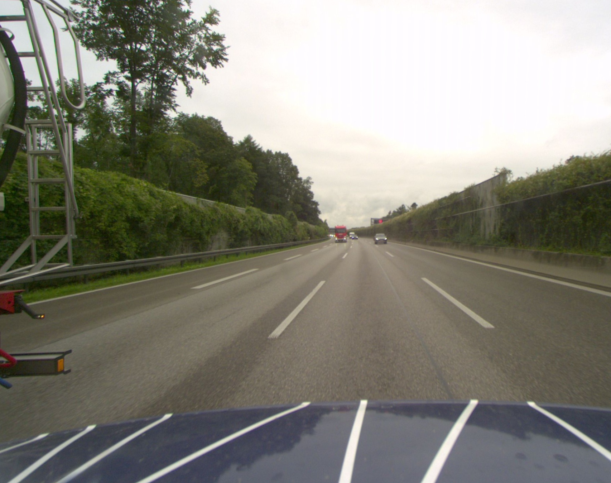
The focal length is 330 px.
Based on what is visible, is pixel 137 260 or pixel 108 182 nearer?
pixel 108 182

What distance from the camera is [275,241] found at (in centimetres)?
4123

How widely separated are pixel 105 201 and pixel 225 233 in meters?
13.8

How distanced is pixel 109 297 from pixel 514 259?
14547mm

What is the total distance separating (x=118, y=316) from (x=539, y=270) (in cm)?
1247

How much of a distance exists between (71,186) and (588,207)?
12.5m

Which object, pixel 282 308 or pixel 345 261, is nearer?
pixel 282 308

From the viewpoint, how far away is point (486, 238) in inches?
698

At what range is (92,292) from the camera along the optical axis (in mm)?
12250

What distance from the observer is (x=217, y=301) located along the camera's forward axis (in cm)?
934

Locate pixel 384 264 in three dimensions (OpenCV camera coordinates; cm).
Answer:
(426, 124, 1661)

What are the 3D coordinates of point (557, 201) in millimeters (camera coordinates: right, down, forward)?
(9188, -1433, 10356)

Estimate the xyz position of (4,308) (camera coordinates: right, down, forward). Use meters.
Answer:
(-2.27, 0.52, 3.04)

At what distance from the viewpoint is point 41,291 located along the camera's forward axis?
331cm

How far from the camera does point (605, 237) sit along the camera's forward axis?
27.2 ft

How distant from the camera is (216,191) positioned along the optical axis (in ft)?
184

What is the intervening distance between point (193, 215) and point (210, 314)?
15.1 meters

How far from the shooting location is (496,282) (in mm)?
9464

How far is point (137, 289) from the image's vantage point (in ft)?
41.1

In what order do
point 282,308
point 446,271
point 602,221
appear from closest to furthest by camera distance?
point 282,308 < point 602,221 < point 446,271

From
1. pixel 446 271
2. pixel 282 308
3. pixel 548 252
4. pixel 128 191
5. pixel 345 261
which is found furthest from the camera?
pixel 345 261

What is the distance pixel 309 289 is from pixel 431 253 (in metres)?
16.1

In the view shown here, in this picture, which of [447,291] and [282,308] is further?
[447,291]
